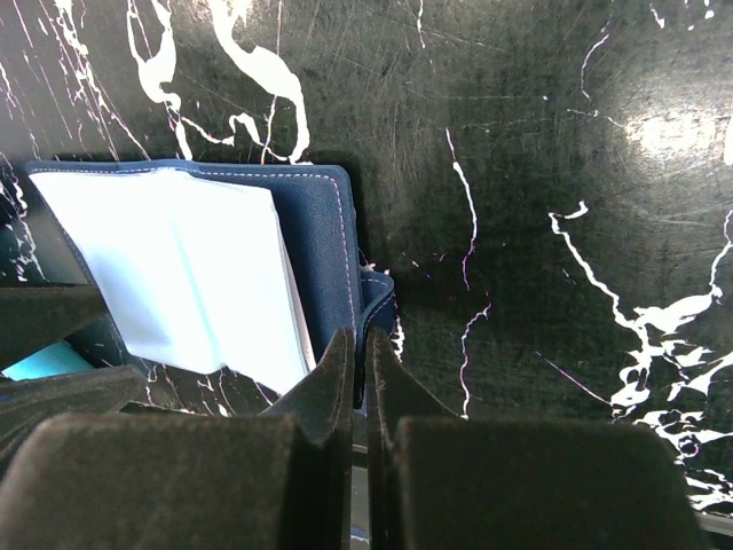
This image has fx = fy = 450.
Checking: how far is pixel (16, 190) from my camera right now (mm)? About 222 mm from the camera.
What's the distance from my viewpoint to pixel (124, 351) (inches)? It's 10.4 in away.
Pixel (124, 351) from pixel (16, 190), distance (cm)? Around 10.1 cm, point to point.
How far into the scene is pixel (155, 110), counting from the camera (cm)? Maybe 16.5 cm.
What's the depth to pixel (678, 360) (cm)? Somewhere near 13.9 cm.
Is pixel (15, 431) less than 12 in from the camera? yes
